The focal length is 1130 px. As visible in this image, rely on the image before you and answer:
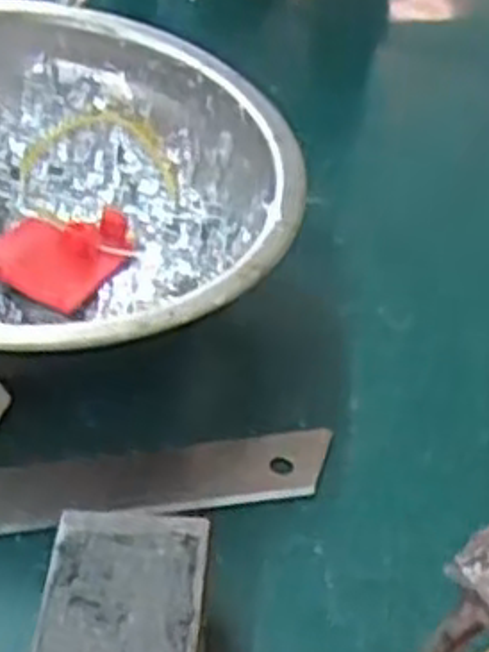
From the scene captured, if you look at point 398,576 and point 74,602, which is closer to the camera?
point 74,602

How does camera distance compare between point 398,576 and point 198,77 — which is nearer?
point 398,576

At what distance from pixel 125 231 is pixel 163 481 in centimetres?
7.4

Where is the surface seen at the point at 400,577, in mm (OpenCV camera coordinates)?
(31, 51, 227)

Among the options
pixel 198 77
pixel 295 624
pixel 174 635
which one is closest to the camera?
pixel 174 635

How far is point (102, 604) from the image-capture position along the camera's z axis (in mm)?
188

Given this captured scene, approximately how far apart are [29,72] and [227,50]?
0.106 meters

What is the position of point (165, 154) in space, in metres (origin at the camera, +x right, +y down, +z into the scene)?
(-0.021, -0.045, 0.305)

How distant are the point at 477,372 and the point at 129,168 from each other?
0.348ft

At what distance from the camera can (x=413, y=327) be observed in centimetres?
29.0

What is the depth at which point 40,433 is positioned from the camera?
24.8cm

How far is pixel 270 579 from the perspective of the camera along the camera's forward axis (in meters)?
0.225

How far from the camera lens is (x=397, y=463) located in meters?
0.251

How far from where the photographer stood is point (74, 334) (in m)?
0.217

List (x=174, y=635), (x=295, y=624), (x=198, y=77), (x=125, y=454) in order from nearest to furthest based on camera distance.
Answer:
(x=174, y=635) → (x=295, y=624) → (x=125, y=454) → (x=198, y=77)

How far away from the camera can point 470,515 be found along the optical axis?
0.798 feet

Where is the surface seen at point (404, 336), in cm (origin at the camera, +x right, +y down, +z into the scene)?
(3.9, 0.3, 28.6)

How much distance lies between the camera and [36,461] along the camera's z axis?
0.241 meters

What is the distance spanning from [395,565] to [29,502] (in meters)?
0.077

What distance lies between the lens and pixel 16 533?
8.90 inches

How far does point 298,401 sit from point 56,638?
0.098 m

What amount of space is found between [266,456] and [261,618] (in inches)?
1.63

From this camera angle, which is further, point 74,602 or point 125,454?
point 125,454
